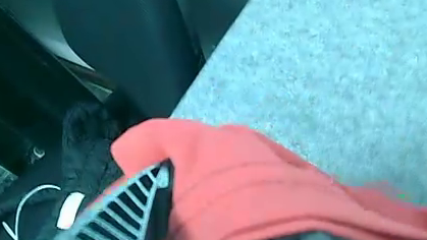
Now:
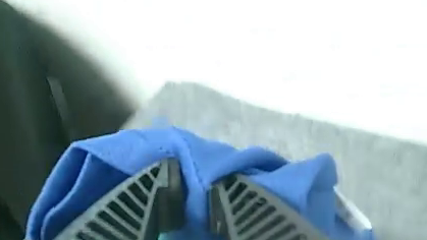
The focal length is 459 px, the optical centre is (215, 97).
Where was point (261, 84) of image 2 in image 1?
out of view
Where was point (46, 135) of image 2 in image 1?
[166, 22]
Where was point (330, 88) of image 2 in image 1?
out of view
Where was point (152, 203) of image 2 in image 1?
on the gripper
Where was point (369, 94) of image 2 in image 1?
out of view
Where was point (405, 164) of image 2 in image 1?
out of view
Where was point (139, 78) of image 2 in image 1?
out of view
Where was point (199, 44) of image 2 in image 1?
out of view
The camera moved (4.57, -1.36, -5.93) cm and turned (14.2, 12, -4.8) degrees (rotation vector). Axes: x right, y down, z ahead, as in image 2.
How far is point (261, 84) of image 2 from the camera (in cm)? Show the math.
Match in image 1: out of view, so can't triangulate
Depth by eye ≈ 56.9 cm
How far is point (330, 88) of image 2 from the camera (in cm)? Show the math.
Match in image 1: out of view, so can't triangulate
Depth by eye ≈ 51.5 cm
